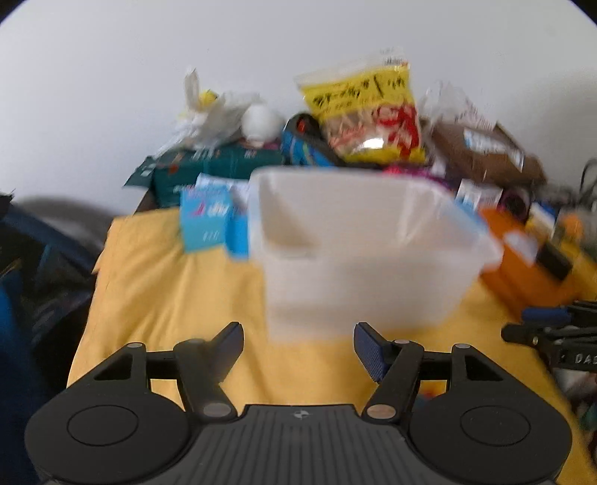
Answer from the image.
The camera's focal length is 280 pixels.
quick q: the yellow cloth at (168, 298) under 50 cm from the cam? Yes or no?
Yes.
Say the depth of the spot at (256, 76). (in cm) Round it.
54
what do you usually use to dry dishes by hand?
a dish towel
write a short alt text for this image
A robot gripper faces an empty-looking white plastic bin on a yellow cloth, with assorted packages piled behind it.
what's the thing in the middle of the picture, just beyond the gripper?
a white plastic bin
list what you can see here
A black gripper, a white bin, a yellow cloth, a yellow snack bag, a light blue packet, plastic bags, an orange item and other clutter against a pale wall.
